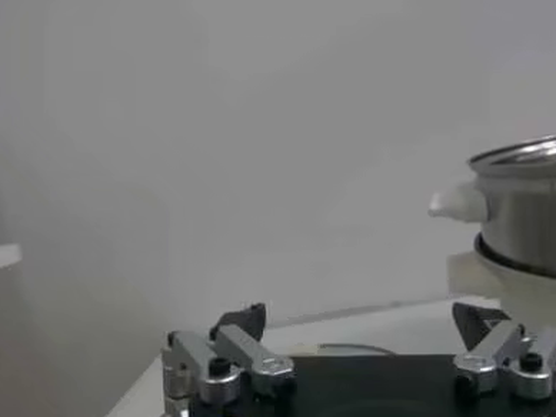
Query: Can you tell how much farther the camera is from point <482, 53> than from the small white handle near <458, 202>?
Result: About 27.4cm.
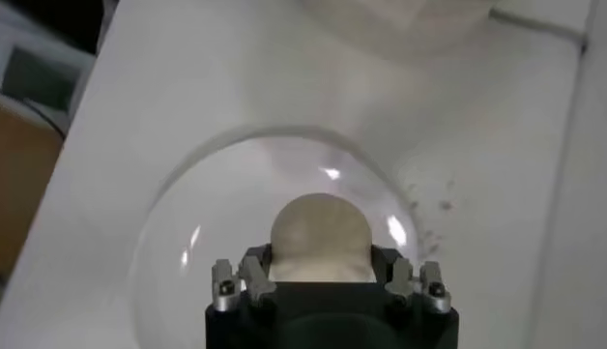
Query: Can you tell how much farther the camera is from point <105, 67> than from point <409, 296>?
Result: About 20.1cm.
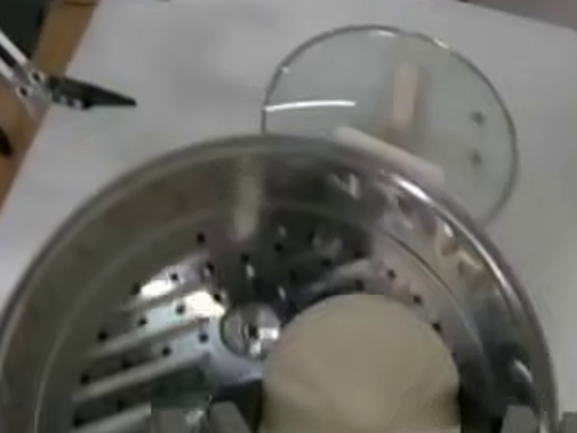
Query: Can you tell how much farther the camera is from point <337, 84> than from point <195, 381>?
Result: About 32.0cm.
